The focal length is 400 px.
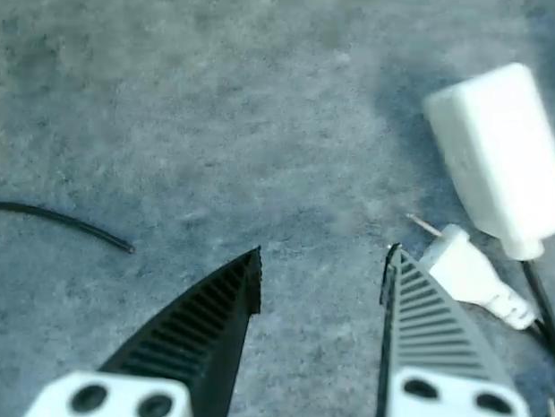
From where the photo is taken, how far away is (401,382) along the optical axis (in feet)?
0.248

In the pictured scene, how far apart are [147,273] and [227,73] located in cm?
8.5

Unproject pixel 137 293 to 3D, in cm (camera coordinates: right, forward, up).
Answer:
(-5.7, 16.5, -3.5)

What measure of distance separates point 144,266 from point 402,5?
139 mm

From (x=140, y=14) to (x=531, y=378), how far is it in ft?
0.657

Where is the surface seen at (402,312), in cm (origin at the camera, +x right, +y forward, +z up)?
(3.0, 9.8, -2.5)

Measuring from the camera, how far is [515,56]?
0.459 ft

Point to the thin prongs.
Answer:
(423, 225)

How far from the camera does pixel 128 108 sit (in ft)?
0.534

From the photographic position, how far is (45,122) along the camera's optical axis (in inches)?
6.64

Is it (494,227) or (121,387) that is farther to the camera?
(494,227)

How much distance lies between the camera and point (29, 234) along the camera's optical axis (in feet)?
0.561

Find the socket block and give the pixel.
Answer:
[499, 153]

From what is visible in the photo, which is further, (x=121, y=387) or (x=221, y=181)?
(x=221, y=181)

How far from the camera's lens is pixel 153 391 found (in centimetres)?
7.4

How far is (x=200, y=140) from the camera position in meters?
0.159

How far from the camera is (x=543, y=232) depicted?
13.0 cm

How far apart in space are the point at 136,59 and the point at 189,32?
2.4cm

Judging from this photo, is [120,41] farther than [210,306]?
Yes
